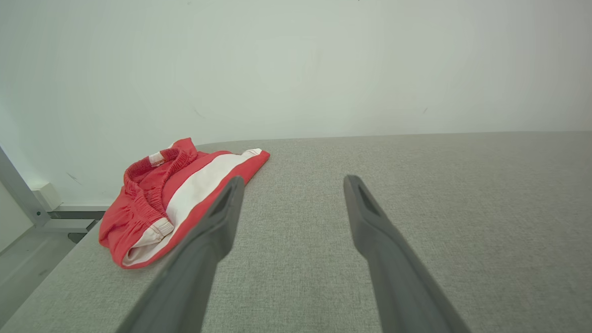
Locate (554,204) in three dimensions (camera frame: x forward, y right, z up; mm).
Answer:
(261, 293, -43)

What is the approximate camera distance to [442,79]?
22.48 inches

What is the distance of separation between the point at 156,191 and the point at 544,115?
2.888ft

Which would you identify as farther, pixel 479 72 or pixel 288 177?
pixel 479 72

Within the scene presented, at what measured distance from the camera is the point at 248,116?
623 millimetres

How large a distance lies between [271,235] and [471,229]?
204 millimetres

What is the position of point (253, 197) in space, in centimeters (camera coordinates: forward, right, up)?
(30.8, -5.4, -4.0)

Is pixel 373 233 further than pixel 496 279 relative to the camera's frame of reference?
No

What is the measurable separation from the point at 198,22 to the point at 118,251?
1.681ft

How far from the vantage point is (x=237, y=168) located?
33.9cm

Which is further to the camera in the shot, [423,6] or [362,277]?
[423,6]

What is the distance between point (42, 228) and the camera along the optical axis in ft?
2.236

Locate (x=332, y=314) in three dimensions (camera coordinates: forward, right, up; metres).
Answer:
(0.185, 0.029, -0.117)

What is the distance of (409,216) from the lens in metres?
0.260

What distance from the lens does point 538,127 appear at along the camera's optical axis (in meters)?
0.613

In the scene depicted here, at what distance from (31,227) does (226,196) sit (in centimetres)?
96.2

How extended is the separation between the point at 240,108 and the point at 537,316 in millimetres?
609

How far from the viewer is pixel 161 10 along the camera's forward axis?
1.721 feet

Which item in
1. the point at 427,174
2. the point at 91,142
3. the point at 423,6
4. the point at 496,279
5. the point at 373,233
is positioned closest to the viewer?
the point at 373,233

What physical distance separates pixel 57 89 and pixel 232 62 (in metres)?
0.480

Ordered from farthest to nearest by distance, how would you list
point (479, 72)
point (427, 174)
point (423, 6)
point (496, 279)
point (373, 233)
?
point (479, 72) → point (423, 6) → point (427, 174) → point (496, 279) → point (373, 233)

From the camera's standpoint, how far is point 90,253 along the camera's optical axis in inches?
10.29

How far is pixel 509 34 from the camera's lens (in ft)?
1.718
